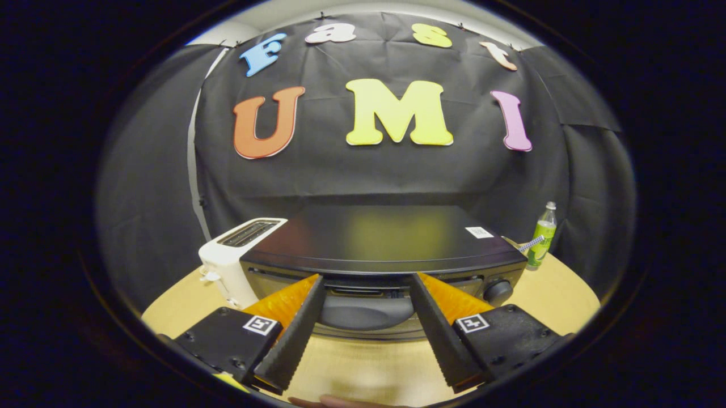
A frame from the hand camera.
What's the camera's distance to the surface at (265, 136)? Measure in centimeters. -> Estimated at 52.2 cm.
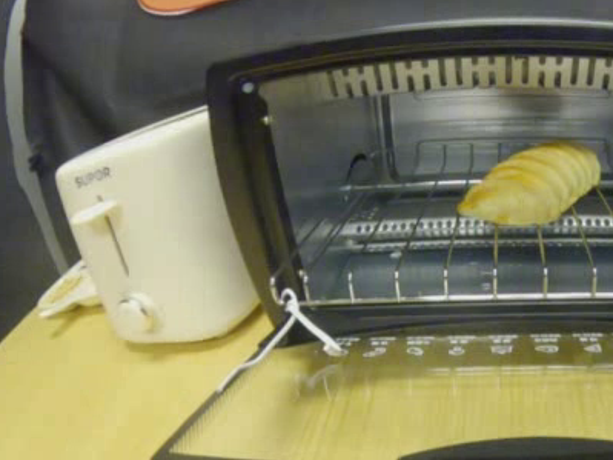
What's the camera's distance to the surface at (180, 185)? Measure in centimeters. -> Estimated at 28.8 cm.
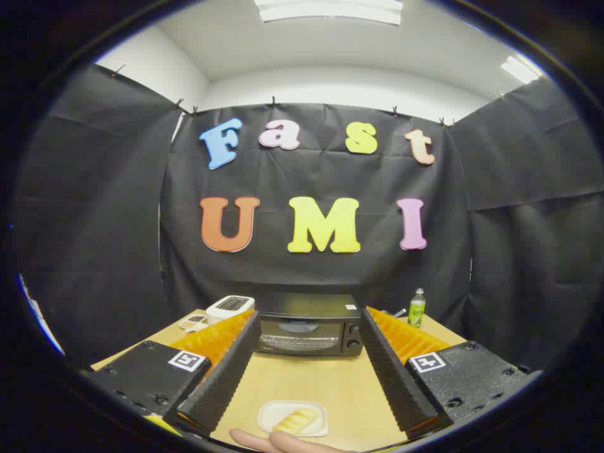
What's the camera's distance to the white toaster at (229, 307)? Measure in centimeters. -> Estimated at 59.8 cm.
